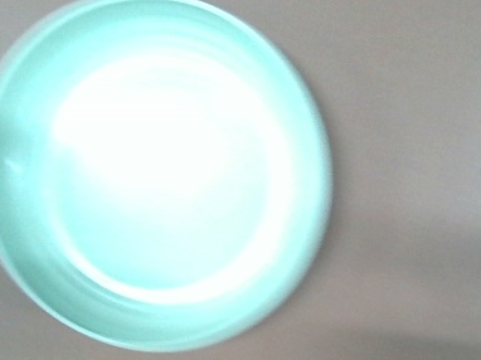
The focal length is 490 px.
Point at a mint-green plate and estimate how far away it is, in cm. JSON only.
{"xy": [150, 169], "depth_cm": 28.9}
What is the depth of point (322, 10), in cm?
27.8
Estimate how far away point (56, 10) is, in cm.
28.6
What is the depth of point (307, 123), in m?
0.264
